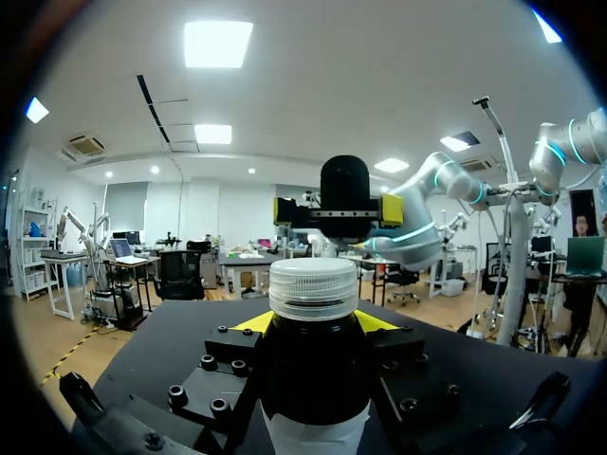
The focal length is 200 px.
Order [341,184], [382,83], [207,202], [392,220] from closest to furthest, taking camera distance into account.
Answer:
[392,220] < [341,184] < [382,83] < [207,202]

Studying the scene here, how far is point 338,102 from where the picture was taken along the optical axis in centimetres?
184.3

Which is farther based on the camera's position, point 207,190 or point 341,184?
point 207,190

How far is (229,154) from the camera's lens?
293.4cm

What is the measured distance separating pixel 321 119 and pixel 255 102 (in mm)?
839

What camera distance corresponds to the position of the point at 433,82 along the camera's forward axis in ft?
4.143

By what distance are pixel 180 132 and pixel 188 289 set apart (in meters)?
2.017

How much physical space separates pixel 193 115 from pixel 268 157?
61.97 inches

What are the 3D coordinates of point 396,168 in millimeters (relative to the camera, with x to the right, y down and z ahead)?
(1730, -1303, 3607)

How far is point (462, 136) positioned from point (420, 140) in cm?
70.9

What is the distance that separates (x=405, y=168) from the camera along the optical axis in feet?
11.735

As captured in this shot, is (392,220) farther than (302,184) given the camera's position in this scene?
No

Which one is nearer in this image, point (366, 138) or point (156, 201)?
point (366, 138)

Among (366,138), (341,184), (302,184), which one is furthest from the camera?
(302,184)

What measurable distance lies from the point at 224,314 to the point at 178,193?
4.270 m

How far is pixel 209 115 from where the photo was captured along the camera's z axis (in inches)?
72.19

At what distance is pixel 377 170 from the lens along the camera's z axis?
3.857m

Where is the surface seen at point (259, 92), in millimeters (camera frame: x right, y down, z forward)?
(-509, -1415, 1608)

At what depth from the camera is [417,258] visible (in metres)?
0.381

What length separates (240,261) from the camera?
1650 mm

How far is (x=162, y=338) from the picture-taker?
0.994 feet

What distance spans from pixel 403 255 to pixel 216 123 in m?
2.583

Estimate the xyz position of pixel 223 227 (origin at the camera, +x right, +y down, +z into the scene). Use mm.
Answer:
(-1835, -135, 3979)
